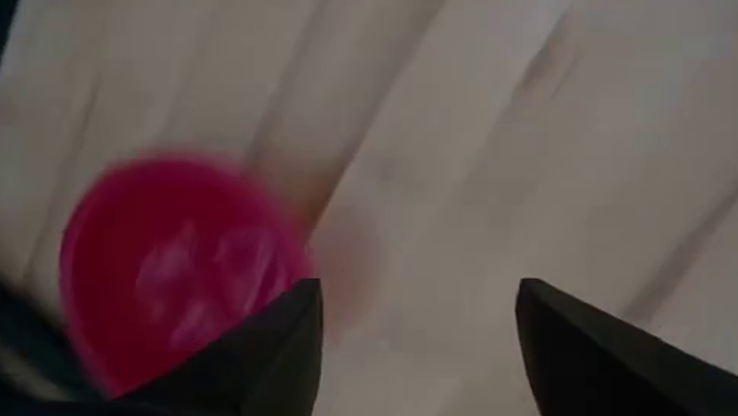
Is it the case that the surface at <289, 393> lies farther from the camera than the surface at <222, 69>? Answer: No
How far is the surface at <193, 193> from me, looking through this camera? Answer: 21.0 cm
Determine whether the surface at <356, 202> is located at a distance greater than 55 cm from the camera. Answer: No
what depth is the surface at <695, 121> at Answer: 18.1 cm
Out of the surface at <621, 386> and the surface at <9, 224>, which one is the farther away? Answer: The surface at <9, 224>
